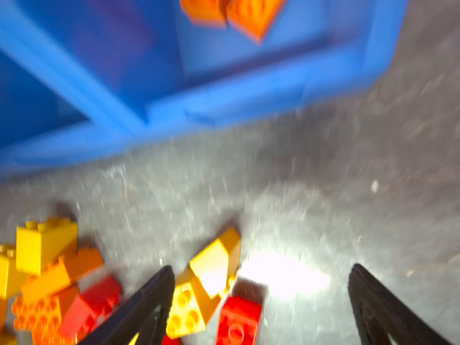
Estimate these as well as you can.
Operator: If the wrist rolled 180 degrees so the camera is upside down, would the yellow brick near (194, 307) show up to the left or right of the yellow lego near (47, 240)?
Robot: left
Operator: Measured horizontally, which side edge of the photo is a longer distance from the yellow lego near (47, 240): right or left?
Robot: right
